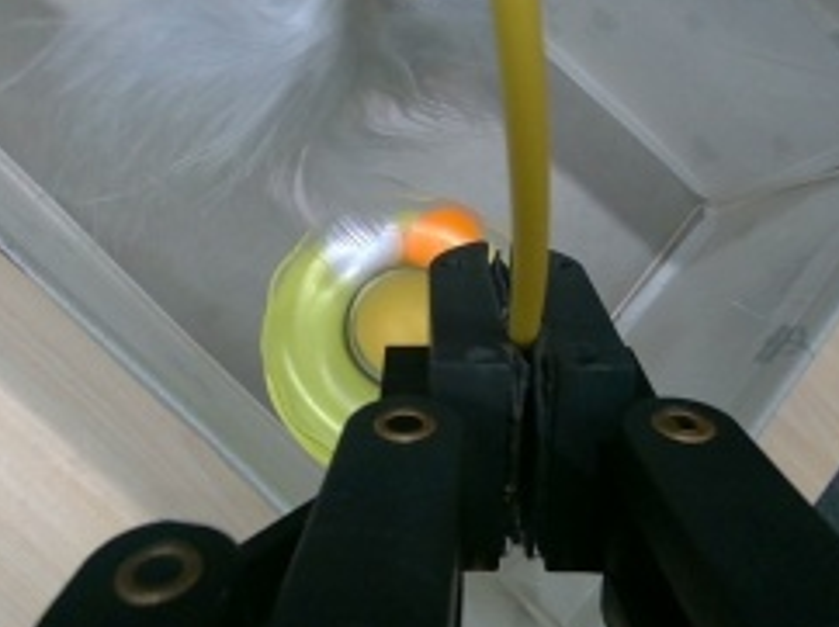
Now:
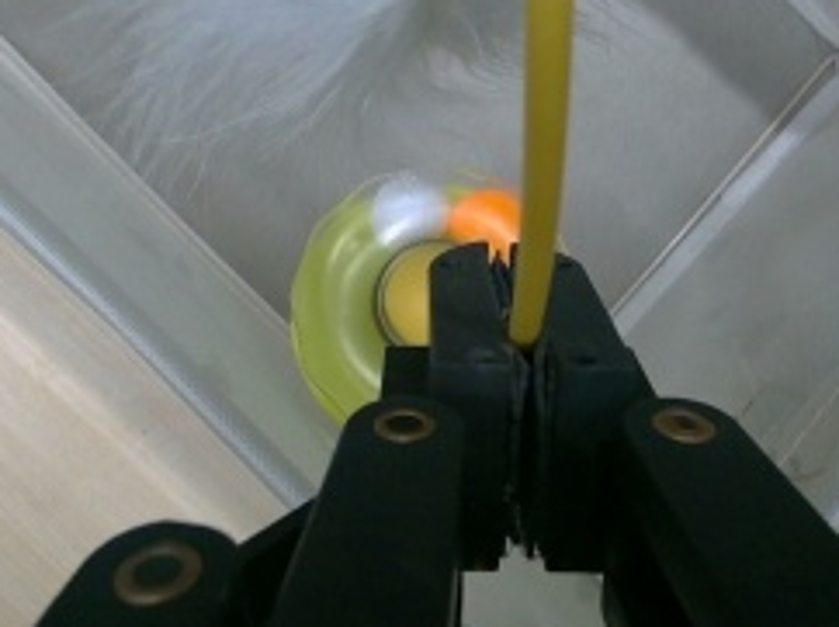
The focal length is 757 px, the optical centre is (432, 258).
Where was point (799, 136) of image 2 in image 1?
[677, 267]
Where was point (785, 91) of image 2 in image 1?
[665, 232]
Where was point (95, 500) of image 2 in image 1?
hidden
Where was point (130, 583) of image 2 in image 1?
on the gripper
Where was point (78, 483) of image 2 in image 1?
hidden
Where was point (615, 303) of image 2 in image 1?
hidden
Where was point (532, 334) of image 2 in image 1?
on the gripper
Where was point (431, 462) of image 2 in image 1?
on the gripper
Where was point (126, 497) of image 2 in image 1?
hidden
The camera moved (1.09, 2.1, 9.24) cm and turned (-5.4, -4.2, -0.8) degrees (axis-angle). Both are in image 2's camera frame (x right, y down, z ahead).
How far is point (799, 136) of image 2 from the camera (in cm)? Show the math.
Same point in image 1: (677, 267)
Lens distortion: small
Corrected for the turn = (677, 267) rotated by (5.4, 4.2, 0.8) degrees = (741, 199)
Disparity in y = 199 - 136 = 63 px
Pixels from centre = 199 - 258 = -59 px
Depth = (focal length * move down - pixels from centre * move ahead) / disparity = (757 * 2.1 - (-59) * 9.24) / 63 = (1589.7 - (-545.16)) / 63 = 2134.86 / 63 = 33.9 cm
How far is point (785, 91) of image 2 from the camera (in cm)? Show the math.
Same point in image 1: (665, 232)
Lens distortion: small
Corrected for the turn = (665, 232) rotated by (5.4, 4.2, 0.8) degrees = (730, 162)
Disparity in y = 162 - 91 = 71 px
Pixels from centre = 162 - 258 = -96 px
Depth = (focal length * move down - pixels from centre * move ahead) / disparity = (757 * 2.1 - (-96) * 9.24) / 71 = (1589.7 - (-887.04)) / 71 = 2476.74 / 71 = 34.9 cm
